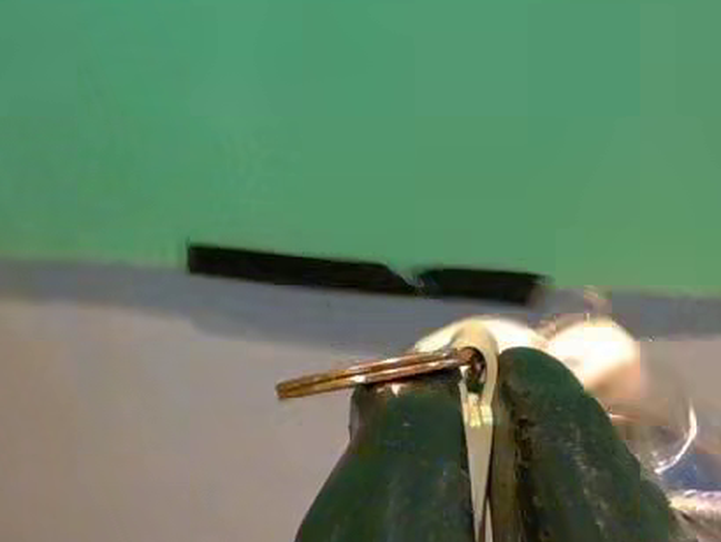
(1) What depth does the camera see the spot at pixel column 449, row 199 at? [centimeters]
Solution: It's about 27.5 cm away.
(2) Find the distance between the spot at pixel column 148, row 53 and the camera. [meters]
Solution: 0.270 m from the camera.
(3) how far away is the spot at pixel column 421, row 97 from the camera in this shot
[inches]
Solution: That's 10.1 in.
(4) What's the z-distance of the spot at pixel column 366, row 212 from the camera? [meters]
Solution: Its depth is about 0.287 m.
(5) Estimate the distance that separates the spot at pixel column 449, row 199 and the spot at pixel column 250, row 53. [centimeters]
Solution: Roughly 9.0 cm in a straight line.
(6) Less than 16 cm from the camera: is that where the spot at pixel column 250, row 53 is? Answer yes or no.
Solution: No
